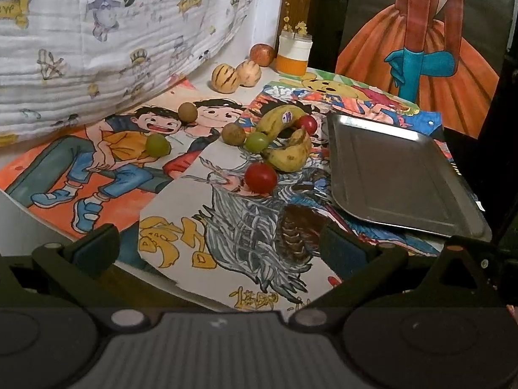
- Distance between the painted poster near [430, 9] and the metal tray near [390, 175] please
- 768 millimeters
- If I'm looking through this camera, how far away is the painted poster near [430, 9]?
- 753 millimeters
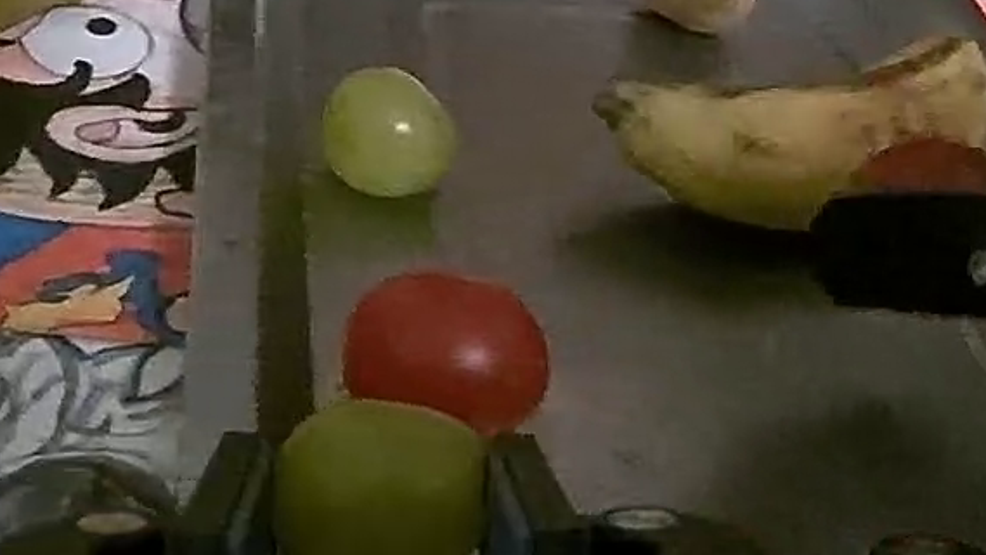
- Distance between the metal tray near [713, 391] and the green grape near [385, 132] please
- 78 millimeters
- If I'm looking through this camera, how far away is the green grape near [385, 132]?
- 245 millimeters
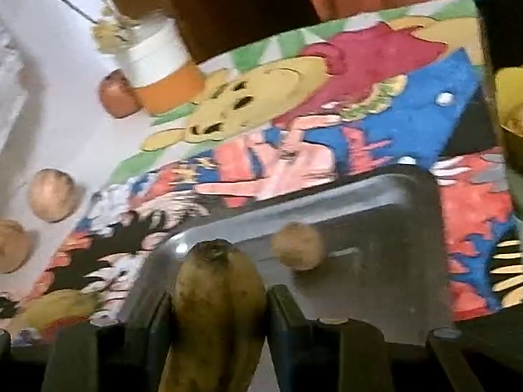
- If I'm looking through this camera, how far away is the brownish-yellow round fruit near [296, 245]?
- 285 millimeters
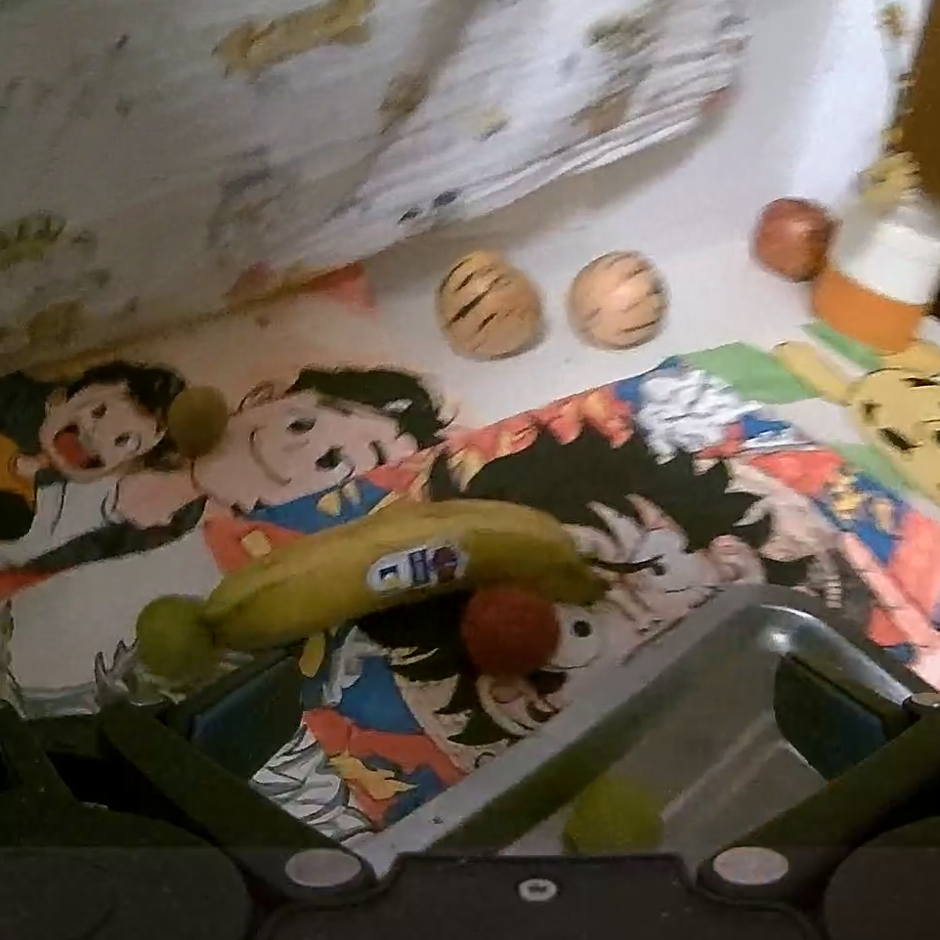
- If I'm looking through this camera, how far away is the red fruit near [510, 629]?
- 224 millimeters
